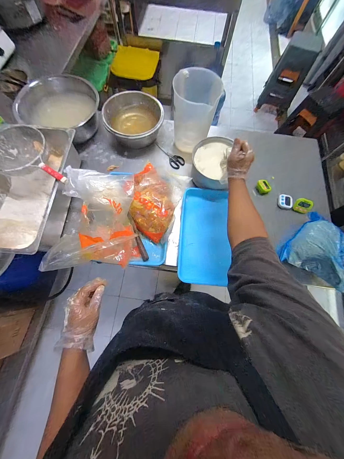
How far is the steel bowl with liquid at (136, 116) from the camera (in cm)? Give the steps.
Opposite edges: (101, 118), (164, 118)
Physical size ≈ 31.1 cm
Size in the image = 164 − 101 = 63 px
Focal length ≈ 160 px
Distance = focal length × physical size / size in the image = 160 × 31.1 / 63 = 79.0 cm
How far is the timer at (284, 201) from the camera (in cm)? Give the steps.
Opposite edges: (277, 201), (293, 201)
Physical size ≈ 7.3 cm
Size in the image = 293 − 277 = 16 px
Distance = focal length × physical size / size in the image = 160 × 7.3 / 16 = 73.0 cm
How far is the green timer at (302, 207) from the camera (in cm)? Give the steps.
Opposite edges: (292, 206), (313, 206)
Physical size ≈ 9.3 cm
Size in the image = 313 − 292 = 21 px
Distance = focal length × physical size / size in the image = 160 × 9.3 / 21 = 70.9 cm
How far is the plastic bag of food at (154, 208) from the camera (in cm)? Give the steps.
Opposite edges: (154, 167), (144, 236)
Physical size ≈ 28.6 cm
Size in the image = √((154 − 144)² + (236 − 167)²) = 70 px
Distance = focal length × physical size / size in the image = 160 × 28.6 / 70 = 65.4 cm
